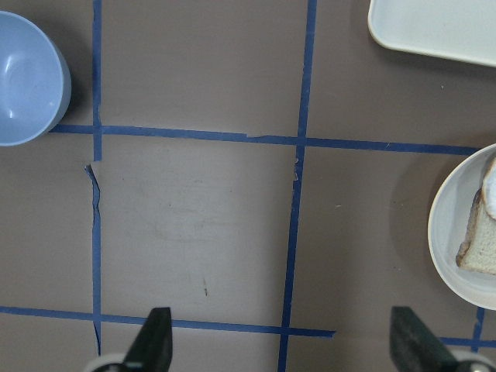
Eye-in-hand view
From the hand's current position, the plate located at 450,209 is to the right.
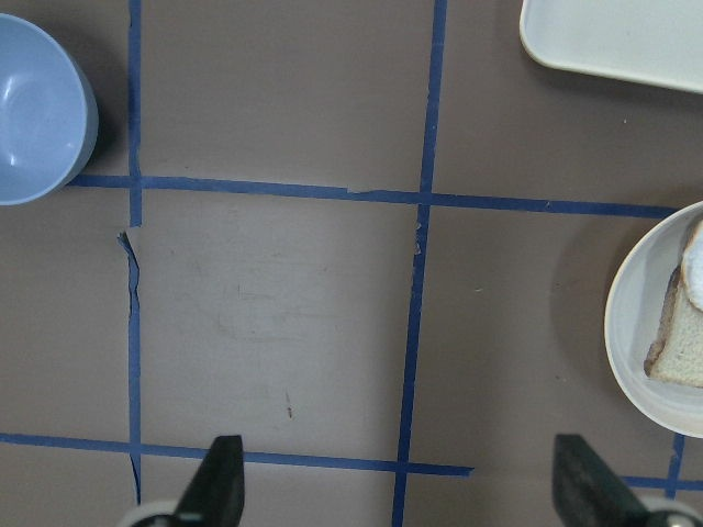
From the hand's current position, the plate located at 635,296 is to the right.
